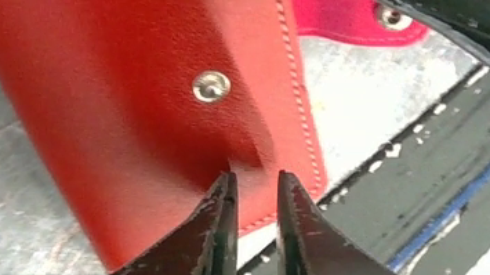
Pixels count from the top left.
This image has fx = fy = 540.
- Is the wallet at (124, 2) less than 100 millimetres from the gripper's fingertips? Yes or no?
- Yes
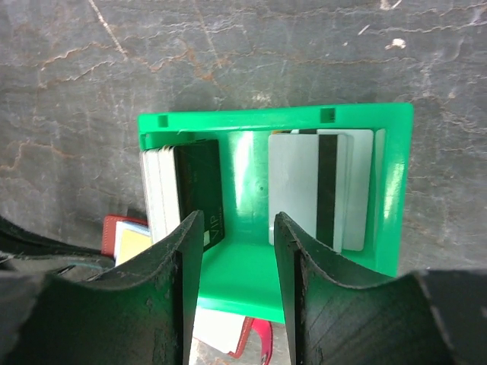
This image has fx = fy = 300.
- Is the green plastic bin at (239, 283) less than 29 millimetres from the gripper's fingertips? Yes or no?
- No
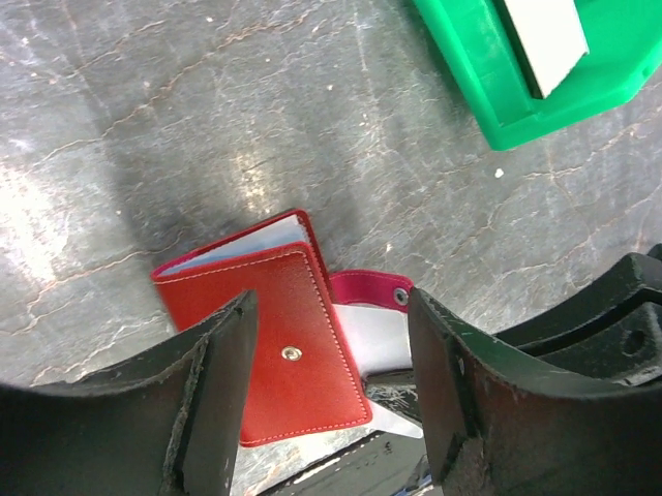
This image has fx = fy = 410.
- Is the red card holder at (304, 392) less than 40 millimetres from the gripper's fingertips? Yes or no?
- No
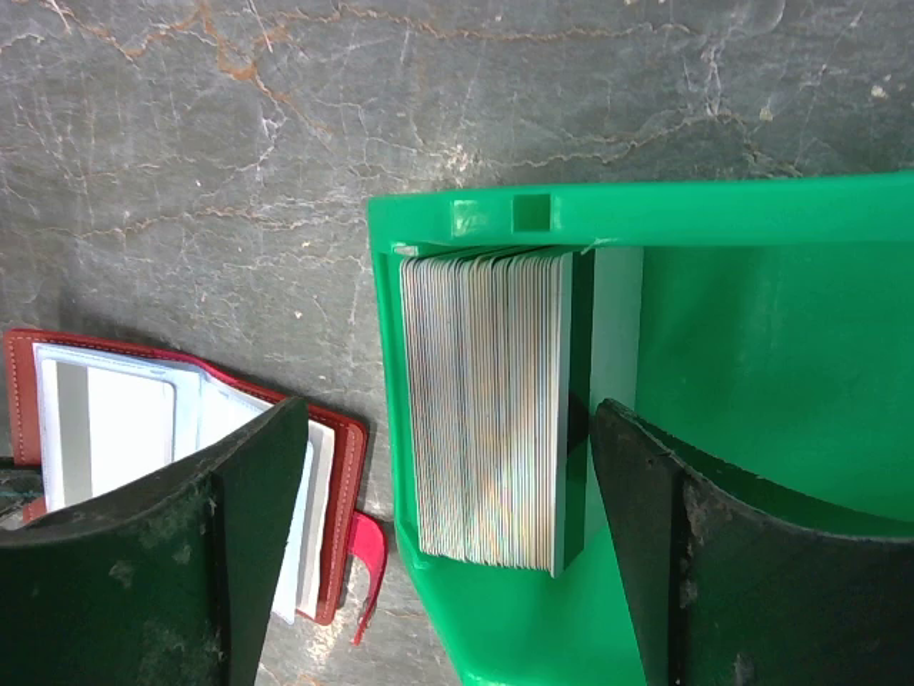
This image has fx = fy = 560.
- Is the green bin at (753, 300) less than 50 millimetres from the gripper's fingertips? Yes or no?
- No
